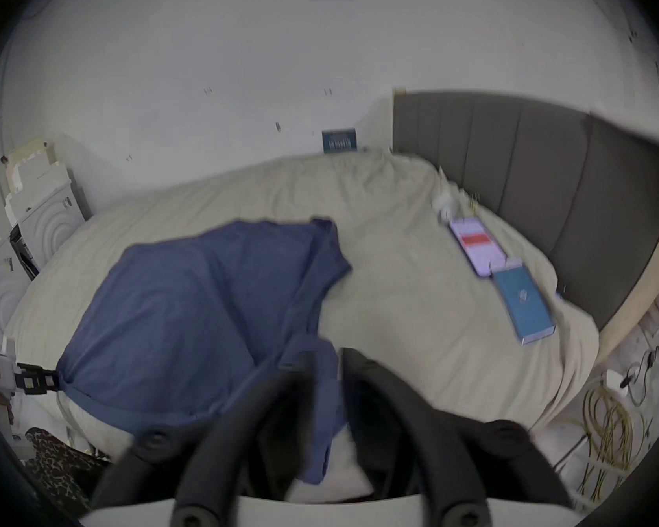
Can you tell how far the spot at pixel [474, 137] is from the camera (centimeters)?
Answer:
40.4 centimeters
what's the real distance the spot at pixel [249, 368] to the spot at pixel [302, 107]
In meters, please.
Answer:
1.127 meters
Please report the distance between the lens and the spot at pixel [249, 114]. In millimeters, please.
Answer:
912 millimeters
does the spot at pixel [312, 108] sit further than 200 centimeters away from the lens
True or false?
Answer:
False
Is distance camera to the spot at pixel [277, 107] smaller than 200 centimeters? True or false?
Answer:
True
